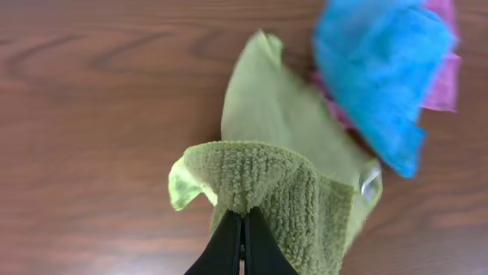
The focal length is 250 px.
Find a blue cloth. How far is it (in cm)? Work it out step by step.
Location: (383, 41)
Edge pixels: (315, 60), (426, 93)
Span in pixels = sqrt((426 - 315)^2 + (93 - 60)^2) = 116 px
Physical span: about 15.0 cm
Depth = focal length * physical span / span in pixels = 250 * 15.0 / 116 = 32.3 cm
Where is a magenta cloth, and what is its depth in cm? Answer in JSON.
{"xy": [439, 101], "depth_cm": 33.9}
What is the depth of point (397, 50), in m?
0.302
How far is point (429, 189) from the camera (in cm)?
32.2
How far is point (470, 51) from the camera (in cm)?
36.5
